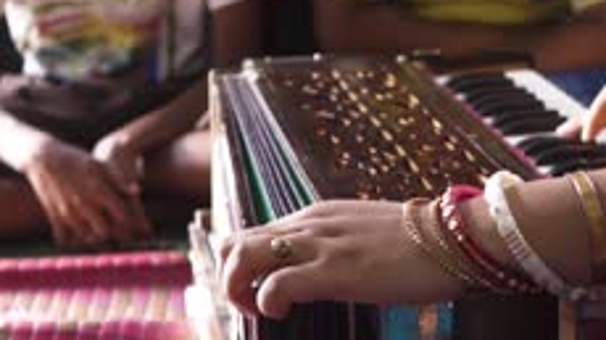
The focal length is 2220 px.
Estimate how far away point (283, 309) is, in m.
1.103
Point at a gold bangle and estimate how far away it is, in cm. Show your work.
Position in the image: (594, 227)
Edges: (583, 170), (604, 283)
Span in the image = √((604 - 583)² + (283 - 170)²) = 115 px
Real span ≈ 5.8 cm
Depth = focal length × real span / span in the image = 2220 × 5.8 / 115 = 112.0 cm
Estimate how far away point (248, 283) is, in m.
1.116
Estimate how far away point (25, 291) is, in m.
1.873
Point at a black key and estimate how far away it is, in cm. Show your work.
Position in the image: (501, 98)
Edges: (465, 98), (536, 98)
Span in the image = 536 - 465 = 71 px
Real span ≈ 4.7 cm
Depth = focal length × real span / span in the image = 2220 × 4.7 / 71 = 147.0 cm
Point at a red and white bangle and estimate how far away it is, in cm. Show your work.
Position in the image: (520, 243)
Edges: (488, 180), (565, 299)
Span in the image = √((565 - 488)² + (299 - 180)²) = 142 px
Real span ≈ 7.1 cm
Depth = focal length × real span / span in the image = 2220 × 7.1 / 142 = 111.0 cm
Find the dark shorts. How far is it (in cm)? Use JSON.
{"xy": [25, 104], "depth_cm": 213.4}
